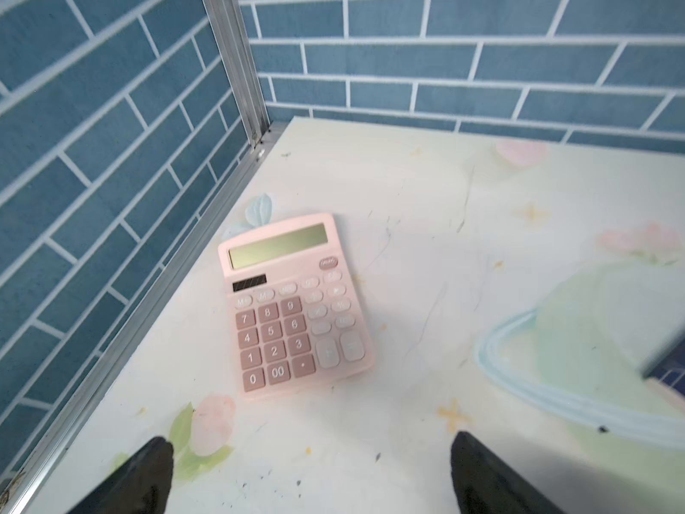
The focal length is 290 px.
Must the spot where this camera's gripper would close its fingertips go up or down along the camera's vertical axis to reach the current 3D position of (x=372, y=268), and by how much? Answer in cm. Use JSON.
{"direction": "up", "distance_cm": 4.3}

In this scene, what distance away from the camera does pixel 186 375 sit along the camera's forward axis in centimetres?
24.1

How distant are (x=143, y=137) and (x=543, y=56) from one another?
0.441 m

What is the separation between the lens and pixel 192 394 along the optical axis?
0.758 ft

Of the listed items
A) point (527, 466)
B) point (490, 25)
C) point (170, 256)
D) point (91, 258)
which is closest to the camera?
point (527, 466)

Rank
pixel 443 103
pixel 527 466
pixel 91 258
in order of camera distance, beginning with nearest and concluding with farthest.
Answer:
1. pixel 527 466
2. pixel 91 258
3. pixel 443 103

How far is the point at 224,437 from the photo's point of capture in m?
0.212

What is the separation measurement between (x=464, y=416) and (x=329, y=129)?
1.196 ft

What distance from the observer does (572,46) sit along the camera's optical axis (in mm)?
323

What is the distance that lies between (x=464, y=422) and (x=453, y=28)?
36.8 cm

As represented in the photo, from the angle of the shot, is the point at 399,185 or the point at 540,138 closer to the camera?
the point at 399,185

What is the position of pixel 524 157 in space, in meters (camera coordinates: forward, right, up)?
(0.359, 0.205, 0.105)

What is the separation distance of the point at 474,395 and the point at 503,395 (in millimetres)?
20

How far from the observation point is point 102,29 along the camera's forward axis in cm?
25.7

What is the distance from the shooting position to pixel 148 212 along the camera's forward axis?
330 millimetres

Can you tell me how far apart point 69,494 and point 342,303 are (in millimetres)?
260

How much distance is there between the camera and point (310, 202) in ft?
1.124

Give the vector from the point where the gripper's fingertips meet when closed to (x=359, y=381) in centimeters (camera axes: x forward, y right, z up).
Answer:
(13.8, 2.3, -3.9)

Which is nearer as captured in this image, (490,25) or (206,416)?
(206,416)

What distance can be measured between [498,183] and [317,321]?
248 millimetres

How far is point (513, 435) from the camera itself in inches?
8.22

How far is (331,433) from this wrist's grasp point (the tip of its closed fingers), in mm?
138

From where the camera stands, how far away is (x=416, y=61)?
0.371m

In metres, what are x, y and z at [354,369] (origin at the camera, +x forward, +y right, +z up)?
(0.226, 0.008, -0.083)

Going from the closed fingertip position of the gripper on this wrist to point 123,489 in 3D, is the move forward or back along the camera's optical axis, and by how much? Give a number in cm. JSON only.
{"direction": "back", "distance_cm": 3.1}

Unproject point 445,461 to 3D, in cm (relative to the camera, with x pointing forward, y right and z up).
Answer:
(20.1, 7.0, -13.1)

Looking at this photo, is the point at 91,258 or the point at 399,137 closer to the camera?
the point at 91,258
